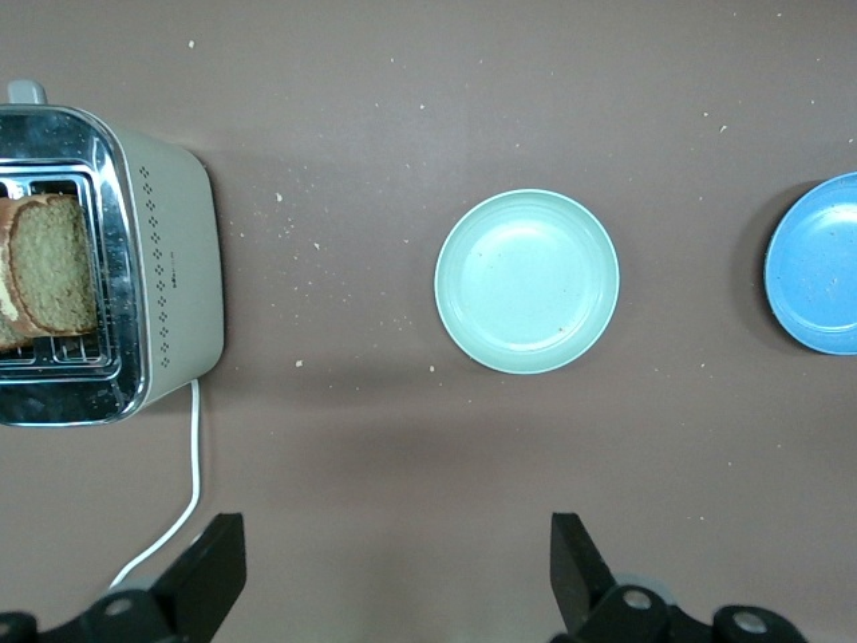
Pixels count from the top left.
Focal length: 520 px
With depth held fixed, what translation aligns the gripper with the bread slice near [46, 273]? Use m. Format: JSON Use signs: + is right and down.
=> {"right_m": -0.269, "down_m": -0.082}
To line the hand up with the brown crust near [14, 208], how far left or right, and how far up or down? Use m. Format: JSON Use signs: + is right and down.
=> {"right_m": -0.276, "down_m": -0.127}
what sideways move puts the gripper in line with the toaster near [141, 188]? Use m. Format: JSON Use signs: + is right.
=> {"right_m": -0.221}
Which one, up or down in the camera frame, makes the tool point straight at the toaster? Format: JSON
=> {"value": "up"}
